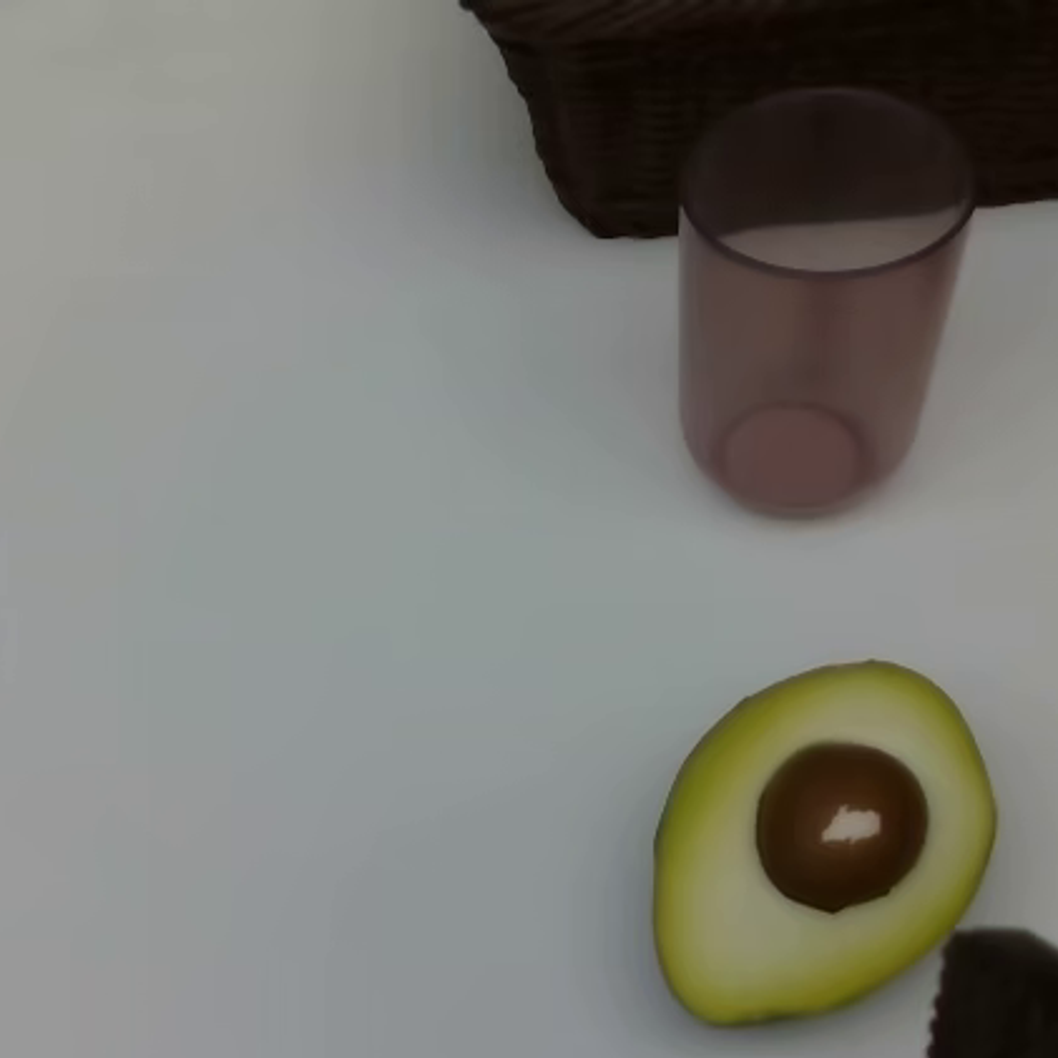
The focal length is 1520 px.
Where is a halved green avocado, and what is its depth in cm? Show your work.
Position in the image: (825, 845)
Edge pixels: (654, 922), (980, 759)
Span in the image = √((980 - 654)² + (922 - 759)²) = 364 px
Physical span ≈ 7.2 cm
Depth = focal length × physical span / span in the image = 1520 × 7.2 / 364 = 30.1 cm
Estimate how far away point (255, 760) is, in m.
0.364
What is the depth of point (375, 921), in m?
0.337
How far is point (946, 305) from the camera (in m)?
0.335
